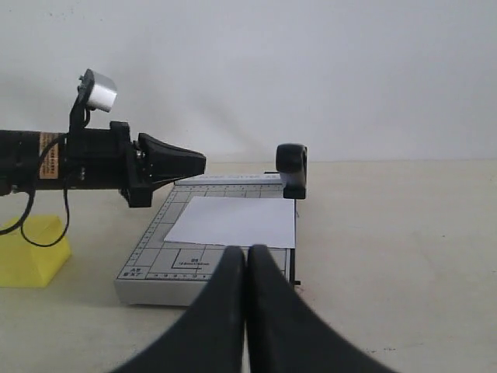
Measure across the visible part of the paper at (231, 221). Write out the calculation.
True span ≈ 14.4 cm
Endpoints: (177, 220), (294, 223)
Span in the image = √((294 - 177)² + (223 - 220)²) = 117 px
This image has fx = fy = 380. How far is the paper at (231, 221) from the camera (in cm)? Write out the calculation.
Distance from the camera = focal length · true span / span in the image = 380 · 14.4 / 117 = 46.8 cm
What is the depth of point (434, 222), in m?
0.495
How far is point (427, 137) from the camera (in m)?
0.644
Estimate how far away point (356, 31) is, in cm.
58.6
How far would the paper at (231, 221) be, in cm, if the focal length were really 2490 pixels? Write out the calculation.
Distance from the camera = focal length · true span / span in the image = 2490 · 14.4 / 117 = 306.5 cm
